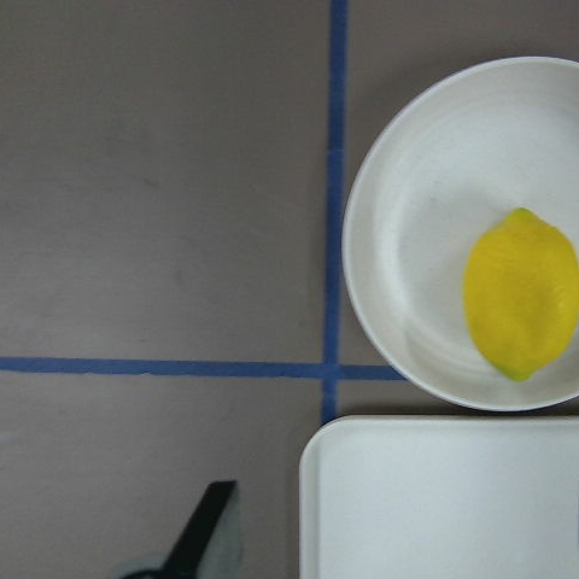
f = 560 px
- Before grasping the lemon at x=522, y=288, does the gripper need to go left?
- No.
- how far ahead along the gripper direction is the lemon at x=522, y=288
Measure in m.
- Still 0.135 metres.
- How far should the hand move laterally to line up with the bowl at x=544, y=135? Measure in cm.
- It's 9.1 centimetres right.
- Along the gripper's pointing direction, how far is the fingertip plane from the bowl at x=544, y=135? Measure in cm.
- Still 18.0 centimetres.
